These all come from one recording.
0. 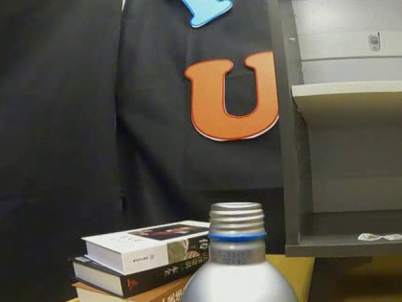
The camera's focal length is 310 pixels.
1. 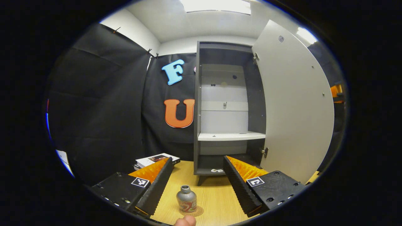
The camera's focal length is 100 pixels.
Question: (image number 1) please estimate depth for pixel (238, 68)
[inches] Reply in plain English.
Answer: Close to 27.8 in.

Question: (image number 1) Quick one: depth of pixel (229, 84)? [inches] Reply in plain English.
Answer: 27.5 in or so.

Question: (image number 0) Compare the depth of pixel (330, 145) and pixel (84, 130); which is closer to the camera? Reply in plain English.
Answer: Pixel (330, 145), I think.

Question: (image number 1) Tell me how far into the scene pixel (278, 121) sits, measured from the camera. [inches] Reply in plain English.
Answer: Somewhere near 12.4 in.

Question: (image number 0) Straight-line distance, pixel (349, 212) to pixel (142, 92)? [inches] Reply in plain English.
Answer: Somewhere around 29.0 in.

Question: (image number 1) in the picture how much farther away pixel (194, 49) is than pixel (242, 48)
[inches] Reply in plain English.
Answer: 36.2 in more distance.

